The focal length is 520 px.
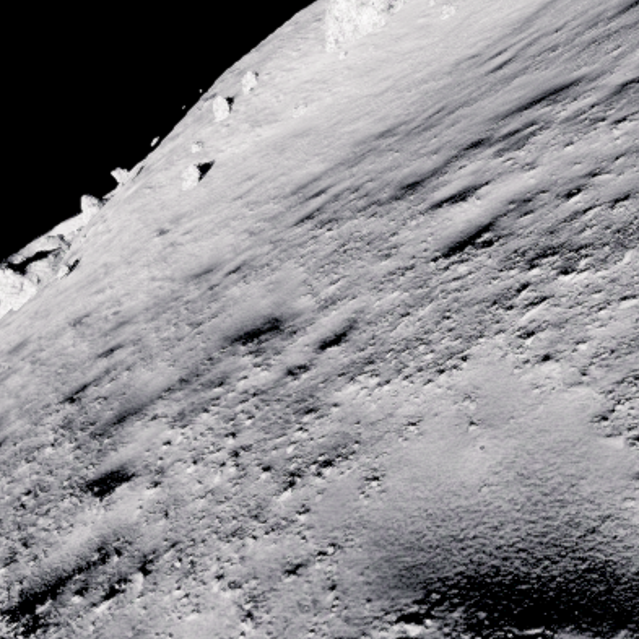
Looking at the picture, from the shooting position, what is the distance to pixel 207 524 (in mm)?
3218

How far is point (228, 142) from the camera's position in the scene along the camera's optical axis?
16.3 m

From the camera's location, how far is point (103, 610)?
3118 mm

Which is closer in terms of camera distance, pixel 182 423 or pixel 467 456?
pixel 467 456

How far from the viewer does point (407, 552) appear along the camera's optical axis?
2.11 m

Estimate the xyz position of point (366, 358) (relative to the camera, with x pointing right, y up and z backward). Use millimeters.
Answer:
(355, -291, -3715)

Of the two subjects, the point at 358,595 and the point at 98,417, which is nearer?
the point at 358,595

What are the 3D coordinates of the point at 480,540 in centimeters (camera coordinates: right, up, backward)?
(64, -87, -192)

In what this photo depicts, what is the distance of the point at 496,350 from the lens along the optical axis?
2825 millimetres

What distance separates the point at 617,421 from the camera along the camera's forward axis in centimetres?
195

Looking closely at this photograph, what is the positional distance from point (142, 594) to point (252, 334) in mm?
2884

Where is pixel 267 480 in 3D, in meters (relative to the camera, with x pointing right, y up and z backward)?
(-0.31, -1.01, -3.22)

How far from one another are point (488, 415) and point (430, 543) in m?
0.71

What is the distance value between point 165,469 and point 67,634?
50.9 inches

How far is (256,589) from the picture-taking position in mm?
2481

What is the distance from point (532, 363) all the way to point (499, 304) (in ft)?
2.30

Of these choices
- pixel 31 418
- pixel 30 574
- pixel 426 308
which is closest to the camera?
pixel 426 308

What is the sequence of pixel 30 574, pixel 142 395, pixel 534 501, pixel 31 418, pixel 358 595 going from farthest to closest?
pixel 31 418, pixel 142 395, pixel 30 574, pixel 358 595, pixel 534 501

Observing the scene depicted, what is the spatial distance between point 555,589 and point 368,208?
5.43 m

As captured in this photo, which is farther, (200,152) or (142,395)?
(200,152)

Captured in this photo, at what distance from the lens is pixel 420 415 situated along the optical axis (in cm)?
280

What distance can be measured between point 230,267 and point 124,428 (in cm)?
358

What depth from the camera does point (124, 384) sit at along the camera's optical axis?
6579 mm
